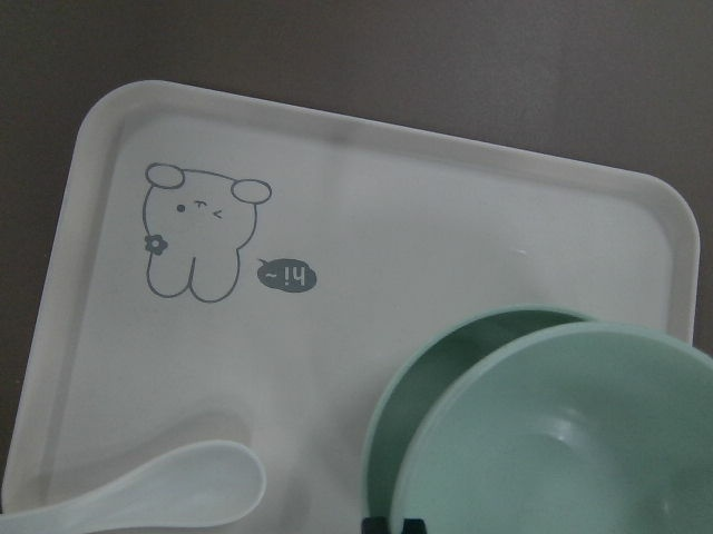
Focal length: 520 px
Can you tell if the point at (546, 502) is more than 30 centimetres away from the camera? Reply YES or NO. NO
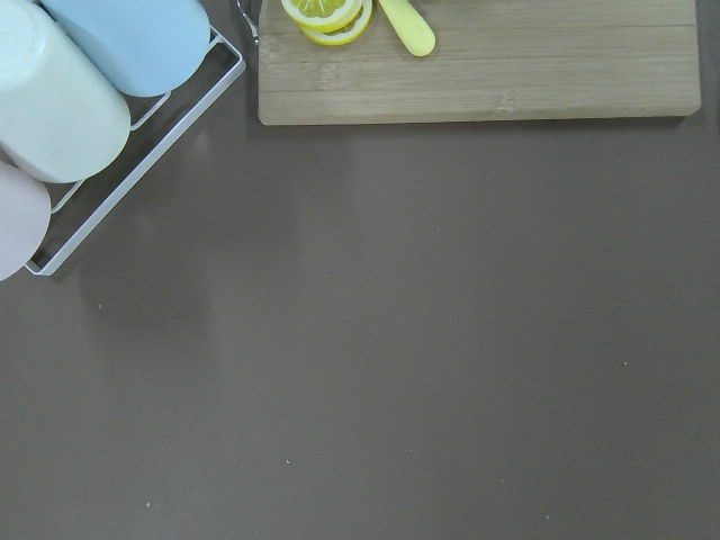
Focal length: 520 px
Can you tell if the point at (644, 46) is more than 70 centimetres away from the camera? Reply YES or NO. NO
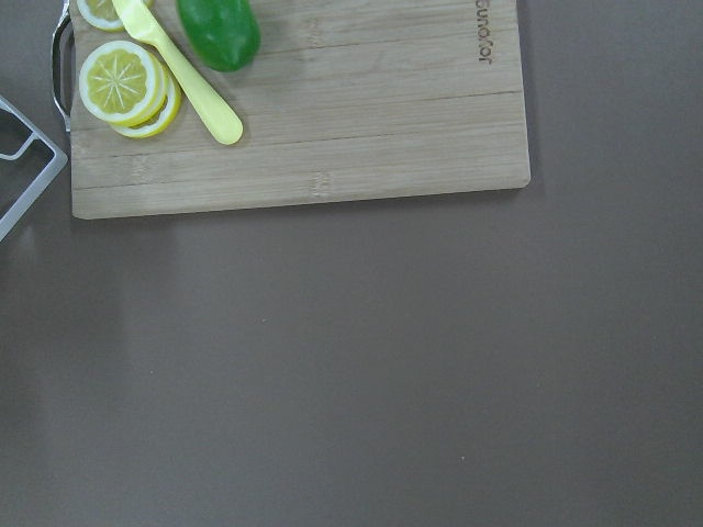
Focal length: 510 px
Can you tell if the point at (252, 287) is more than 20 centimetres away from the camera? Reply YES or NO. YES
